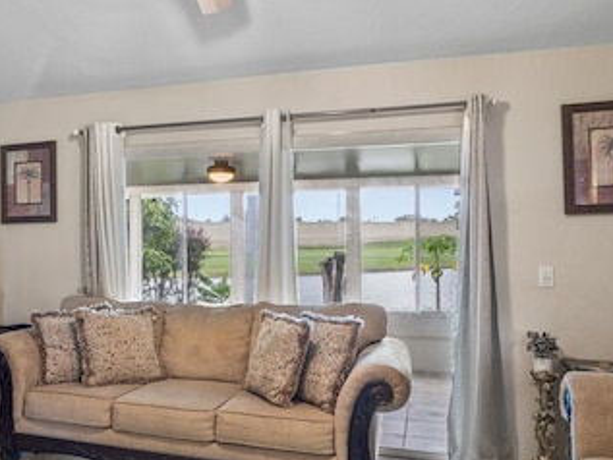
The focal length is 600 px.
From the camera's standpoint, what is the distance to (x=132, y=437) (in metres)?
2.98

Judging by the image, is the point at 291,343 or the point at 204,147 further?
the point at 204,147

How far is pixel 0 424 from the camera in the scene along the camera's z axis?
3131 millimetres

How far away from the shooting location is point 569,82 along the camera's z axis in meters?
3.69

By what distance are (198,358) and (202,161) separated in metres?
1.46

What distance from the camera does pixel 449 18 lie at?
3.37 meters

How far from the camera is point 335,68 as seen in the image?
3.88 m

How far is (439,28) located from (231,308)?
1987 millimetres

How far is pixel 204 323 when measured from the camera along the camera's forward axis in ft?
11.8

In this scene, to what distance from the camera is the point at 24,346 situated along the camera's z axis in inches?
125

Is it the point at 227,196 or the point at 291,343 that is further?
the point at 227,196

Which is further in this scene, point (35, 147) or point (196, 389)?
point (35, 147)

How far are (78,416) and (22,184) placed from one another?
2072 millimetres

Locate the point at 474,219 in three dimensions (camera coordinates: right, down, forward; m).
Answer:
(0.90, -0.06, 3.61)

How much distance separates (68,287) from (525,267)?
3018mm

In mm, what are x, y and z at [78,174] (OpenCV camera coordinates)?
(-1695, -411, 4182)

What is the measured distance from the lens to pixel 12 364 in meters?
3.10

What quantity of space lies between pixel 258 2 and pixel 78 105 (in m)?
1.77

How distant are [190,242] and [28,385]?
5.21 feet

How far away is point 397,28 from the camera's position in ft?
11.3

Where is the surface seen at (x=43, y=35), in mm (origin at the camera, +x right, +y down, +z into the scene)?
(-1610, -1198, 3403)
